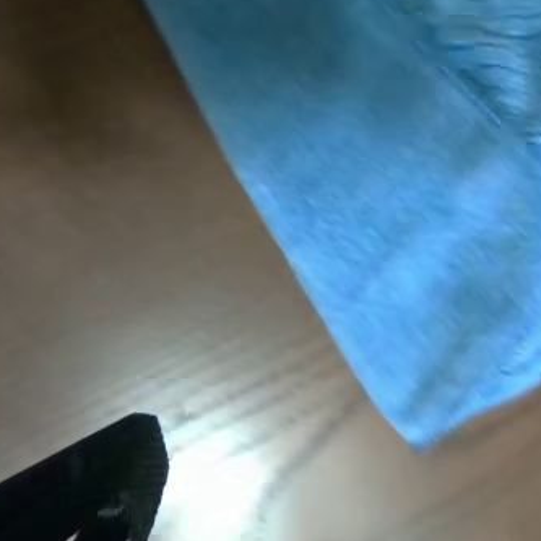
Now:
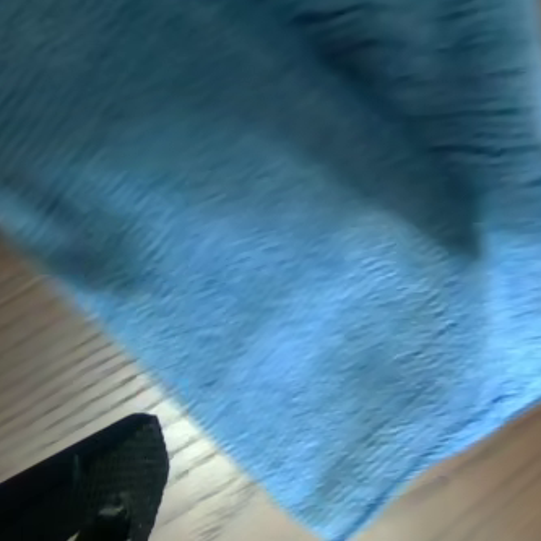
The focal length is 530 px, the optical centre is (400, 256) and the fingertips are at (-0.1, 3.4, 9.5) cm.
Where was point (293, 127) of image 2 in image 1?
[431, 111]
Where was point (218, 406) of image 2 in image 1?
[351, 317]
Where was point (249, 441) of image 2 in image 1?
[371, 347]
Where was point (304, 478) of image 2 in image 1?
[405, 384]
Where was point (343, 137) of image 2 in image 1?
[464, 120]
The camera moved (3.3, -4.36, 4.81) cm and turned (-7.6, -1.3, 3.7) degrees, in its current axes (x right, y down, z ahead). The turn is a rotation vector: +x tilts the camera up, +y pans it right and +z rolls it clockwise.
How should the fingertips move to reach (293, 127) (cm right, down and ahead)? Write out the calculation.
In image 1: (431, 111)
Lens distortion: small
Without the rotation = (431, 111) rotated by (7.6, 1.3, -3.7) degrees = (433, 30)
Shift in x = 433 - 293 = 140 px
Pixels from centre = 433 - 400 = 33 px
Depth = (focal length * move right - pixels from centre * move ahead) / shift = (530 * 3.3 - 33 * 4.81) / 140 = (1749 - 158.73) / 140 = 1590.27 / 140 = 11.4 cm
Right of the camera = (x - centre x) * depth / focal length = (293 - 400) * 11.4 / 530 = -2.3 cm
Down from the camera = (y - centre y) * depth / focal length = (127 - 256) * 11.4 / 530 = -2.8 cm
From the fingertips = (right, down, depth) - fingertips = (-2.3, -2.8, 11.4) - (-0.1, 3.4, 9.5) = (-2.2, -6.2, 1.9) cm
If I closed now, would that point be between the fingertips? no
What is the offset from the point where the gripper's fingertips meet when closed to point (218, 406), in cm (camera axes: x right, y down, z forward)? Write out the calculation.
In image 1: (351, 317)
Lens distortion: small
Without the rotation = (351, 317) rotated by (7.6, 1.3, -3.7) degrees = (365, 249)
Shift in y = 249 - 406 = -157 px
Pixels from centre = 249 - 256 = -7 px
Depth = (focal length * move down - pixels from centre * move ahead) / shift = (530 * (-4.36) - (-7) * 4.81) / (-157) = (-2310.8 - (-33.67)) / (-157) = -2277.13 / (-157) = 14.5 cm
Right of the camera = (x - centre x) * depth / focal length = (218 - 400) * 14.5 / 530 = -5.0 cm
Down from the camera = (y - centre y) * depth / focal length = (406 - 256) * 14.5 / 530 = 4.1 cm
From the fingertips = (right, down, depth) - fingertips = (-5.0, 4.1, 14.5) - (-0.1, 3.4, 9.5) = (-4.9, 0.7, 5.0) cm
If I closed now, would that point be between the fingertips? no
